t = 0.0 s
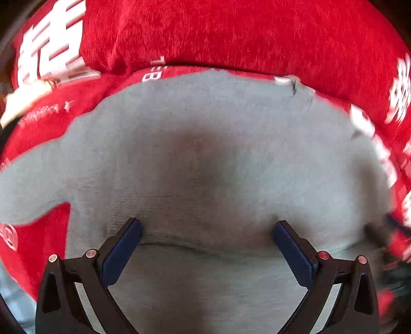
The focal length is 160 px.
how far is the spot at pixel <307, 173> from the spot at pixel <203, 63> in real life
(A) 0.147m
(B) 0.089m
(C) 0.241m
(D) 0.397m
C
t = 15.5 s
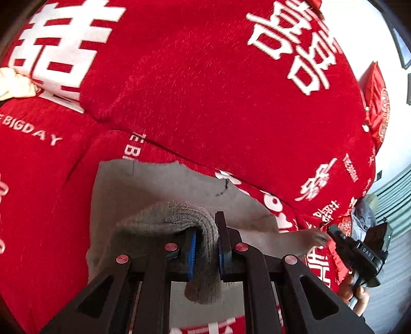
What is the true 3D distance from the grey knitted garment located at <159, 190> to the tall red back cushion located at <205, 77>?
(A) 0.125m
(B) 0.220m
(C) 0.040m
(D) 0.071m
B
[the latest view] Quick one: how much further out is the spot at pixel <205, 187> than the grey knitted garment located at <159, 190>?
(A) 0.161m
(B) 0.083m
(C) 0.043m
B
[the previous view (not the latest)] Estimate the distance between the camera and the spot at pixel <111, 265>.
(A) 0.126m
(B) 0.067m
B
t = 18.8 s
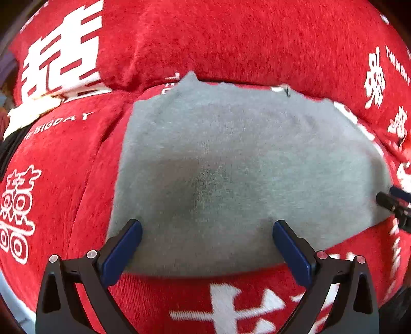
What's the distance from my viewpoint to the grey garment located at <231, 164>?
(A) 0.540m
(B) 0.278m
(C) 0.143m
C
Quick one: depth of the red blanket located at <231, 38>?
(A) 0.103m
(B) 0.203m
B
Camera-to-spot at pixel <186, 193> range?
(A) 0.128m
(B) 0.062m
A
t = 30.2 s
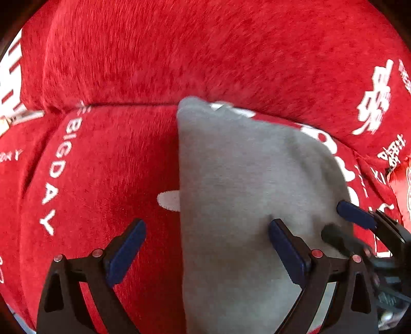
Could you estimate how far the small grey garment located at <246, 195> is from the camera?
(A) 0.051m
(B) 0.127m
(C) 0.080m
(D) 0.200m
B
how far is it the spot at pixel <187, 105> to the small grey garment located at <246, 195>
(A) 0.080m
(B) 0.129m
B
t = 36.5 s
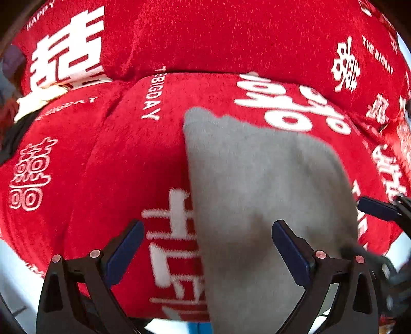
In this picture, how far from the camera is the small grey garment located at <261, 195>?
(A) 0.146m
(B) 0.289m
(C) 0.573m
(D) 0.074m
A
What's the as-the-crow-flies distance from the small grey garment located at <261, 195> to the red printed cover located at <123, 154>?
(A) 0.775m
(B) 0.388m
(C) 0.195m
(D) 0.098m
C
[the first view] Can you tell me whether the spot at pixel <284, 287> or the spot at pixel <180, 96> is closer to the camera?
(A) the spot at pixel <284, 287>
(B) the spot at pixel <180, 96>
A
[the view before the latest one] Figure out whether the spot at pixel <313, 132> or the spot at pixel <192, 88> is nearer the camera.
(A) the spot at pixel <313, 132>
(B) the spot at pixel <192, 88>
B
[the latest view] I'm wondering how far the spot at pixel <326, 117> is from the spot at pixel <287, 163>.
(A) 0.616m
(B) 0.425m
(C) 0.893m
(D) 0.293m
D
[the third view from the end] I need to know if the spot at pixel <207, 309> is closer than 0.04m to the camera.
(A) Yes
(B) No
B
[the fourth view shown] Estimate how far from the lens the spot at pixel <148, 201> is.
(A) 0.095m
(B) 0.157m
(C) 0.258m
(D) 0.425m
B
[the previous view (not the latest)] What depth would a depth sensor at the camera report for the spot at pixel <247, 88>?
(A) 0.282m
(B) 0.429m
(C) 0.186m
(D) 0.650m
C
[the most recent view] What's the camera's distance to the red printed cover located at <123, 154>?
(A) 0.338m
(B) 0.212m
B
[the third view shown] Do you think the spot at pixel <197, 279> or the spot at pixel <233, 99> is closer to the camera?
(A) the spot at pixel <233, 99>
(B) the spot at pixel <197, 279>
B
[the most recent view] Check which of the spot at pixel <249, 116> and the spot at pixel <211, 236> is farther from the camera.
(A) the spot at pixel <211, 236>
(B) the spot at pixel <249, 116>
B
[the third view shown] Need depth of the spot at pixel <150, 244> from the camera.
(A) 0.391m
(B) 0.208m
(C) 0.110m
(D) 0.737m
C
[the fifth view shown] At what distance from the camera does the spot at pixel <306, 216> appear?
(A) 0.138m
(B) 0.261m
A
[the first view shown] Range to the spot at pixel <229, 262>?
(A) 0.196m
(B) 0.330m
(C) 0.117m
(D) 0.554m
C
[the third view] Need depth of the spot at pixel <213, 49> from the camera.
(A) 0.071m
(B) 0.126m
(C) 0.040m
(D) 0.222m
D
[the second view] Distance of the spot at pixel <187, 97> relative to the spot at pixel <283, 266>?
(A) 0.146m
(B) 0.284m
B
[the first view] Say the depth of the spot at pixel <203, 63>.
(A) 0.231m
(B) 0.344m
A
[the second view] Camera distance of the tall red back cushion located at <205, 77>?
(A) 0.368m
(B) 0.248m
B
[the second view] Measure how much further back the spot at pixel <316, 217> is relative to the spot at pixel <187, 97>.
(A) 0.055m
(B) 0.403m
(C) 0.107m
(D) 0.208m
B
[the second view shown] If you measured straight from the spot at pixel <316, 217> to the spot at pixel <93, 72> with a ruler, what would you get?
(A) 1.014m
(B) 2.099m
A
